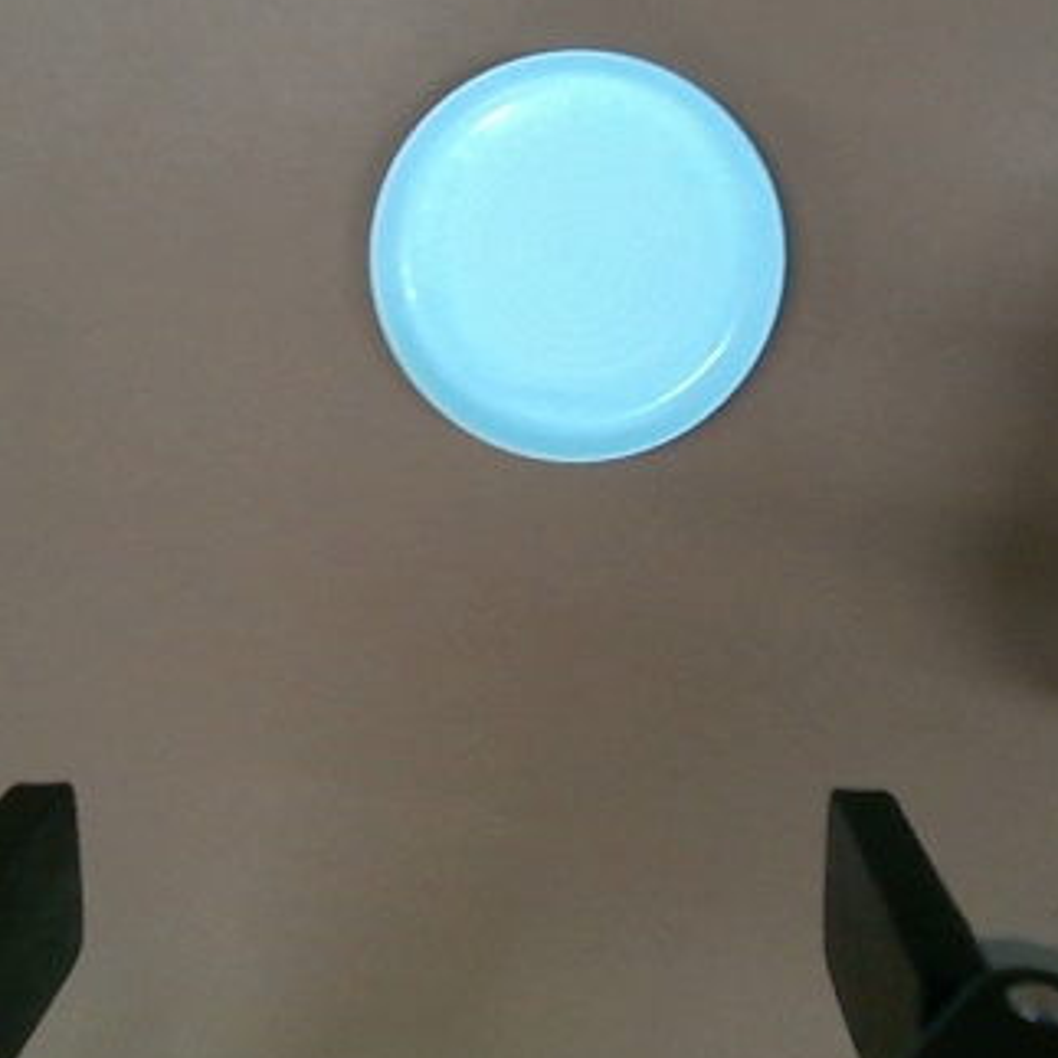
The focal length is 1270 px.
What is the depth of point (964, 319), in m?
0.586
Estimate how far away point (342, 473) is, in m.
0.620
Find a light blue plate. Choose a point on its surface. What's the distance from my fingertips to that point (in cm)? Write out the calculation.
Where the fingertips would meet: pixel (451, 861), depth ≈ 16.4 cm
Light blue plate: pixel (574, 250), depth ≈ 58.4 cm
Ahead = object depth - fingertip depth = 58.4 - 16.4 = 42.0 cm
Right of the fingertips ≈ 3.0 cm
Down from the fingertips ≈ -12.2 cm
Straight-line distance = √(ahead² + right² + down²) = √(42.0² + 3.0² + (-12.2)²) = 43.8 cm
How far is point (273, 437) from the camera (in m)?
0.618
